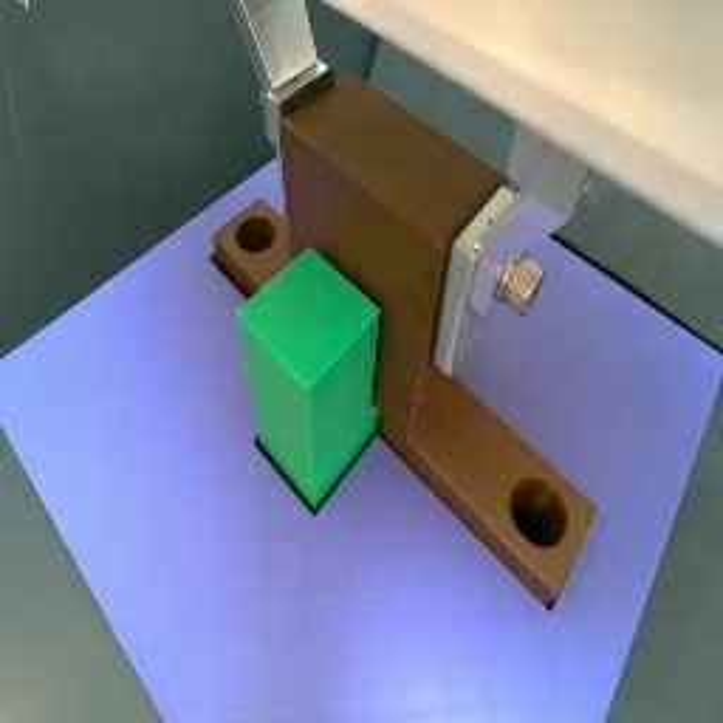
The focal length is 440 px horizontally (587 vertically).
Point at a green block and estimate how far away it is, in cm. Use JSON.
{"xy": [312, 371], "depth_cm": 11.8}
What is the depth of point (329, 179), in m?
0.123
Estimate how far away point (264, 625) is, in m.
0.137
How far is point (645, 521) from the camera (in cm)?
15.9
